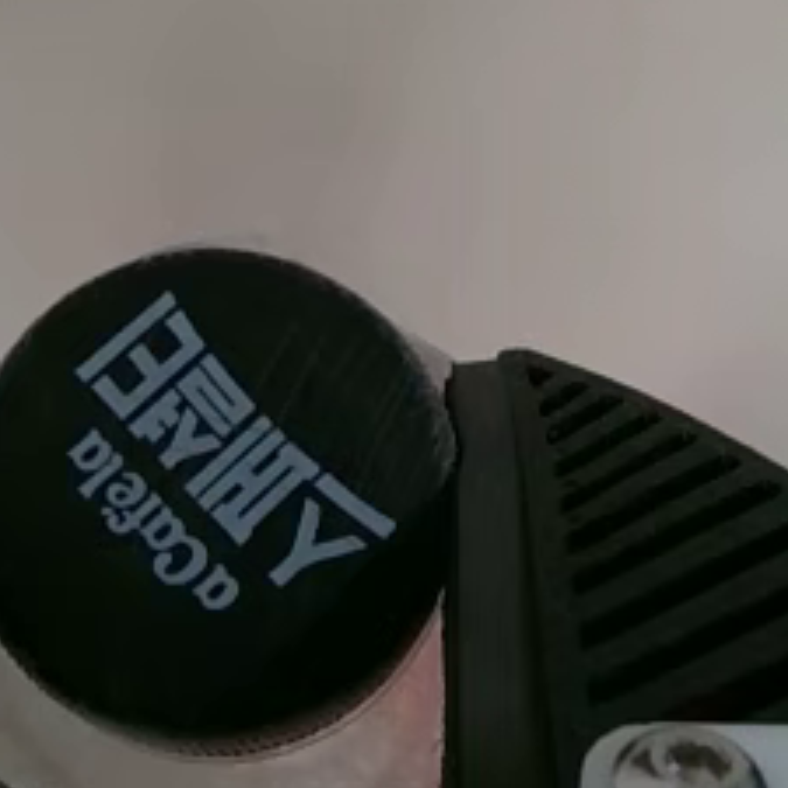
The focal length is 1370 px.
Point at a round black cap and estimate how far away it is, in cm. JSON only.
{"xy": [215, 450], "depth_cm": 10.9}
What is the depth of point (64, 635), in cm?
10.6
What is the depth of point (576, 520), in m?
0.099
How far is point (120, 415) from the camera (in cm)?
11.0
